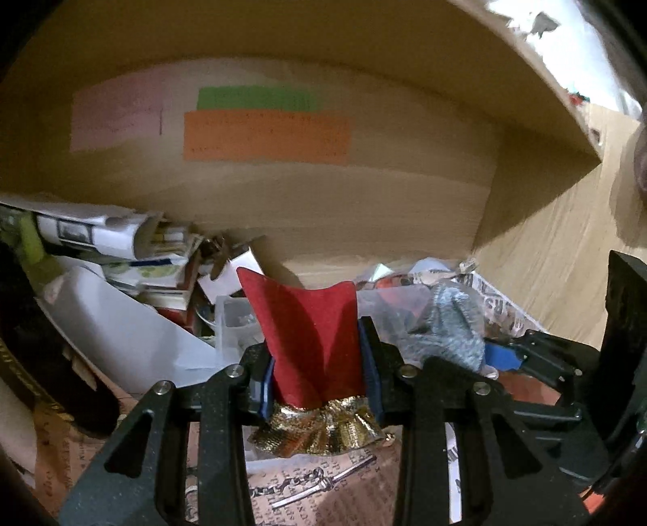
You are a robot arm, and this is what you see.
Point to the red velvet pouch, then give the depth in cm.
<313, 336>, 11.5 centimeters
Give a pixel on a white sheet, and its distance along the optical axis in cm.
<121, 324>, 16.6 centimeters
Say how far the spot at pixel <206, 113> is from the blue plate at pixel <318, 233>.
not found
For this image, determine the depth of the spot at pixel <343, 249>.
roughly 38.5 centimeters
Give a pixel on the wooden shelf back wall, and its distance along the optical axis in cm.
<364, 202>, 35.2 centimeters
